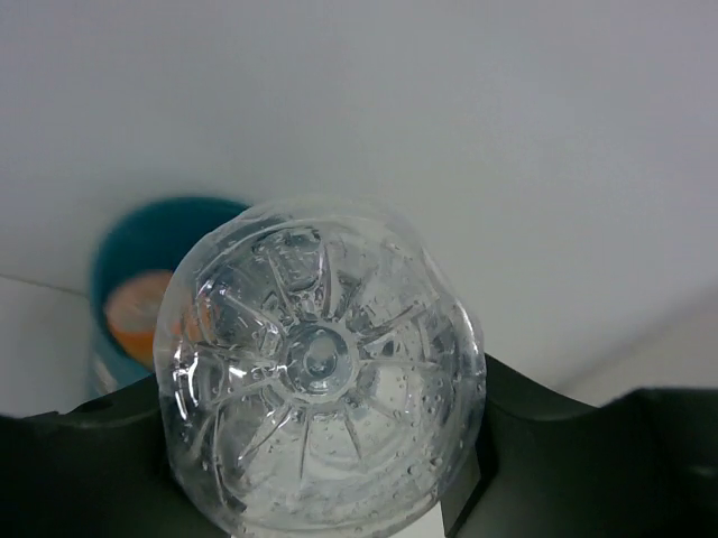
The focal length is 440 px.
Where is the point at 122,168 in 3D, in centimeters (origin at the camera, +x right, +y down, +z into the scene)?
(-25.5, -11.3, 46.3)

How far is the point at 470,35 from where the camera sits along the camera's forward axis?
0.401 meters

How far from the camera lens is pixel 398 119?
45.5 cm

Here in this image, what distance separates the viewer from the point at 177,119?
43.0 cm

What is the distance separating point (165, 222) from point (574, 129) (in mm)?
452

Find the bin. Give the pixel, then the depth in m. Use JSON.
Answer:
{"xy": [140, 252], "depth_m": 0.438}

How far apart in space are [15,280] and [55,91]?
11.95 inches

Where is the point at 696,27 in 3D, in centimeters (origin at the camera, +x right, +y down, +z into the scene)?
(31.8, -23.6, 41.3)

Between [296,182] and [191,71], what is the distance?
15.3 cm

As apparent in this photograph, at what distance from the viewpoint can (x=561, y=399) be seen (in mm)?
74

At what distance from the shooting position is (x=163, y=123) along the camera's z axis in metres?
0.432

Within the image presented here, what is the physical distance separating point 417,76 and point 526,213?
0.796ft

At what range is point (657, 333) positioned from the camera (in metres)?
0.811

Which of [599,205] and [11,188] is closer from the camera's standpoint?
[11,188]

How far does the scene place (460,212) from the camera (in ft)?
1.829

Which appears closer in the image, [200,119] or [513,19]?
[513,19]

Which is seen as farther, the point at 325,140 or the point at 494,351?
the point at 494,351

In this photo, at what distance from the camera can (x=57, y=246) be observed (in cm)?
53.3
